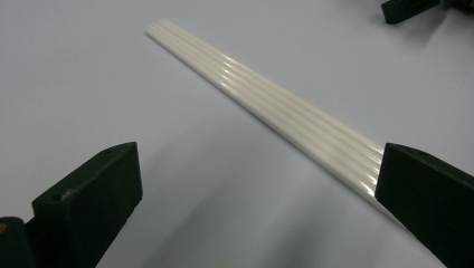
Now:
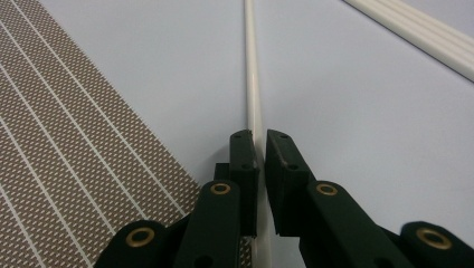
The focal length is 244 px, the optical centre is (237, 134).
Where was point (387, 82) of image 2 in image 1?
[268, 183]
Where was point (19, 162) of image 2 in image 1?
out of view
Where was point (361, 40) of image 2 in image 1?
[246, 134]
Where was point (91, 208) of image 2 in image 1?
out of view
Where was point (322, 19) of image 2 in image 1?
[207, 112]
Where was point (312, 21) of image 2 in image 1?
[197, 115]
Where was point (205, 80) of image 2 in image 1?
hidden
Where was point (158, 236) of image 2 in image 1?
on the gripper
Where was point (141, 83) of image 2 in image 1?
out of view
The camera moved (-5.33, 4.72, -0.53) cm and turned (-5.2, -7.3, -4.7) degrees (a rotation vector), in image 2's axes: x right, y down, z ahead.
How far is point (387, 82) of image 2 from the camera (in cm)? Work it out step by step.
Same point in image 1: (268, 183)
Lens distortion: small
Without the rotation = (268, 183) rotated by (5.2, 7.3, 4.7) degrees = (296, 165)
Parallax in x = 296 - 387 = -91 px
Pixels from centre = 296 - 237 = 59 px
Depth = (focal length · move right - pixels from centre · move ahead) / parallax = (244 · (-5.33) - 59 · (-0.53)) / (-91) = (-1300.52 - (-31.27)) / (-91) = -1269.25 / (-91) = 13.9 cm
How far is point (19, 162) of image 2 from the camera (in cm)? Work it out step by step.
Same point in image 1: out of view, so can't triangulate
Depth ≈ 11.0 cm
